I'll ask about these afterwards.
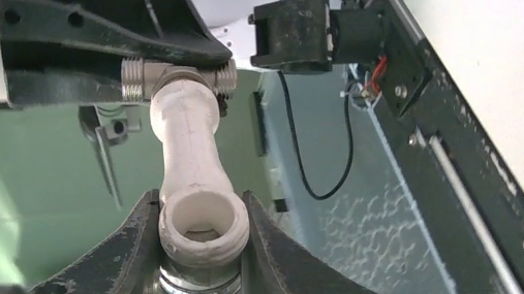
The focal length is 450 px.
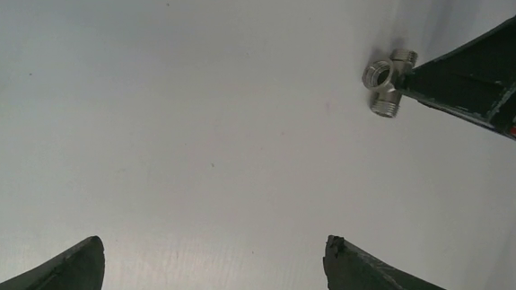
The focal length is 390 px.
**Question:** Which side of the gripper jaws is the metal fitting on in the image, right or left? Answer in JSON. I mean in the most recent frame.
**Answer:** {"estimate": "right"}

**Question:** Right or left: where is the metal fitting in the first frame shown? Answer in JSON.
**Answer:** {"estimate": "left"}

